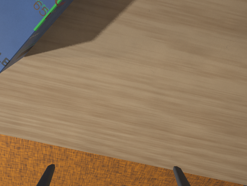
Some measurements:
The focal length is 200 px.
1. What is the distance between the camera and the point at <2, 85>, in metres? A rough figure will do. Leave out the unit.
0.25
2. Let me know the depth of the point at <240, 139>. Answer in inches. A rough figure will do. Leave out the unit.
11
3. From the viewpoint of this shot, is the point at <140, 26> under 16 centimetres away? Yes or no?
no
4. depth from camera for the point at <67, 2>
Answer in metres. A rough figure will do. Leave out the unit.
0.19
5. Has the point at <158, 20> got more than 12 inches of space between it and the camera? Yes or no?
no
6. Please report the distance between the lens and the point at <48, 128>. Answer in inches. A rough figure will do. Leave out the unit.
11
